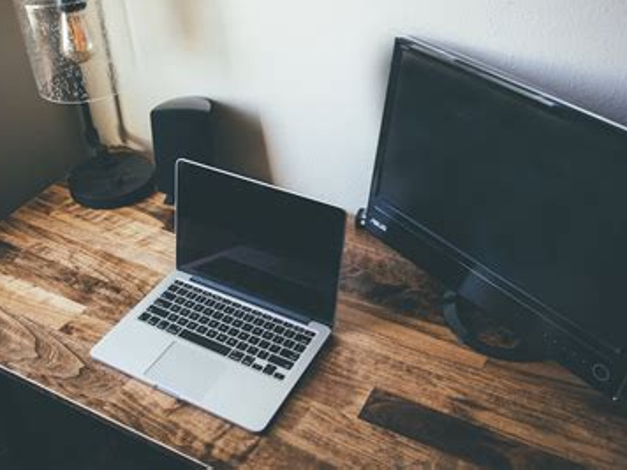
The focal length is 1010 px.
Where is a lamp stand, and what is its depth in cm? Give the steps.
Position in the image: (110, 173)
Edges: (80, 106), (132, 203)
Span in pixels = √((132 - 80)² + (203 - 106)²) = 110 px
Physical span ≈ 18.4 cm
Distance from the camera = focal length · physical span / span in pixels = 1010 · 18.4 / 110 = 168.9 cm
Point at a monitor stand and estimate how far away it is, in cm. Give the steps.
Position in the image: (485, 331)
Edges: (442, 305), (543, 359)
Span in pixels = √((543 - 442)² + (359 - 305)²) = 115 px
Physical span ≈ 15.9 cm
Distance from the camera = focal length · physical span / span in pixels = 1010 · 15.9 / 115 = 139.6 cm
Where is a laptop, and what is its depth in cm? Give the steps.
Position in the image: (236, 298)
Edges: (187, 400), (286, 192)
Span in pixels = √((286 - 187)² + (400 - 192)²) = 230 px
Physical span ≈ 31.9 cm
Distance from the camera = focal length · physical span / span in pixels = 1010 · 31.9 / 230 = 140.1 cm
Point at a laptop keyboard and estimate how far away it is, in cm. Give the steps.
Position in the image: (229, 328)
Edges: (154, 303), (302, 352)
Span in pixels = √((302 - 154)² + (352 - 303)²) = 156 px
Physical span ≈ 21.6 cm
Distance from the camera = focal length · physical span / span in pixels = 1010 · 21.6 / 156 = 139.8 cm
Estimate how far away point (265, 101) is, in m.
1.59
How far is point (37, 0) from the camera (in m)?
1.50
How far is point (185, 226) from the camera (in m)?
1.47
